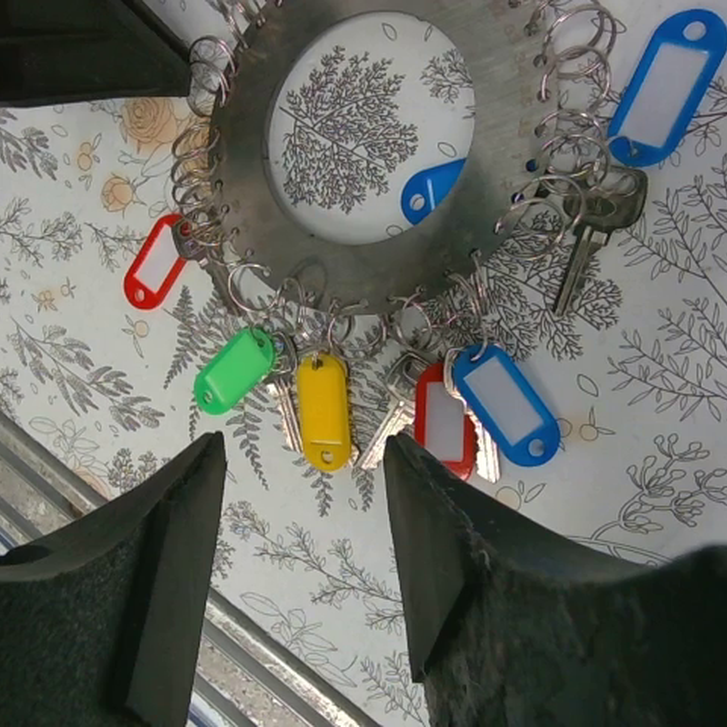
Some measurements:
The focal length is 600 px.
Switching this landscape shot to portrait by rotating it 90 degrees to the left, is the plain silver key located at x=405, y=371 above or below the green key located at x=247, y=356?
above

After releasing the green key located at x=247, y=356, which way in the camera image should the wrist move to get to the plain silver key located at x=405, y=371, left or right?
right

